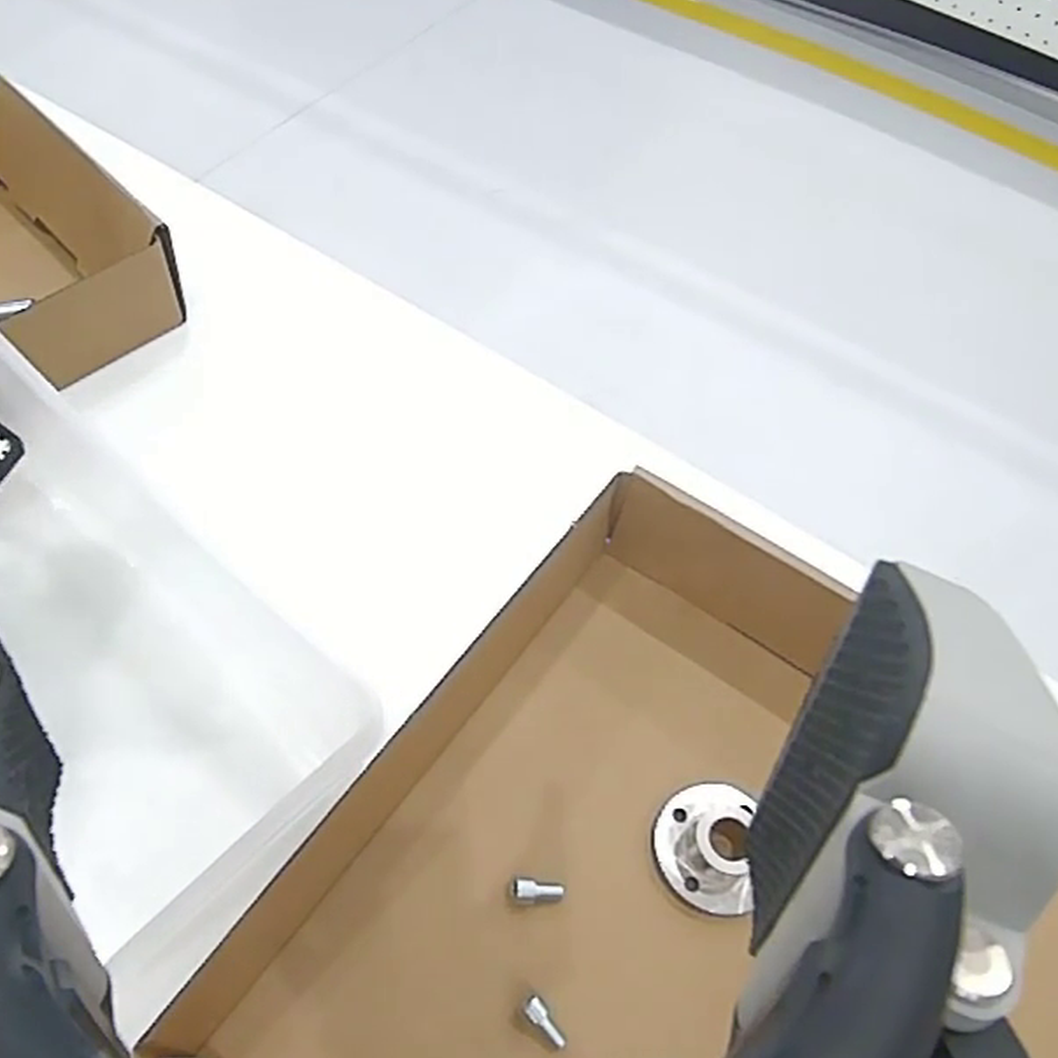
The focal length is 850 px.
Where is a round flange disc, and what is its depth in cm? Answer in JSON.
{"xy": [700, 841], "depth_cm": 34.7}
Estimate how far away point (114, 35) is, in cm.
145.5
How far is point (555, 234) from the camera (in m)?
1.23
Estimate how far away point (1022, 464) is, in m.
1.05
